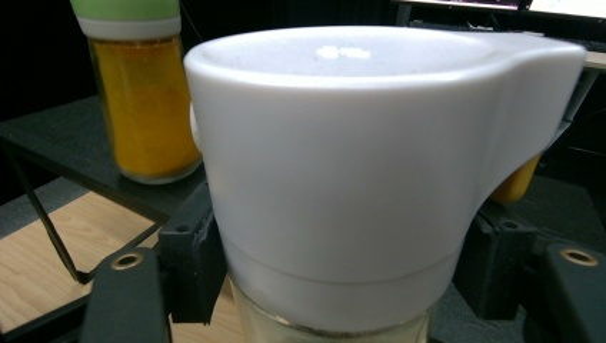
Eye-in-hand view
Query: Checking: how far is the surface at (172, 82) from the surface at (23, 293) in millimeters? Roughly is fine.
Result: 330
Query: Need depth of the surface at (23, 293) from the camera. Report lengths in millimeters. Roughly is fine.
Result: 332
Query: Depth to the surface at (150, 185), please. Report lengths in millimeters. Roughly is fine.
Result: 190
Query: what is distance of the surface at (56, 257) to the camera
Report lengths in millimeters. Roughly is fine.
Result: 371
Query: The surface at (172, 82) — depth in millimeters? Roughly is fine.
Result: 175
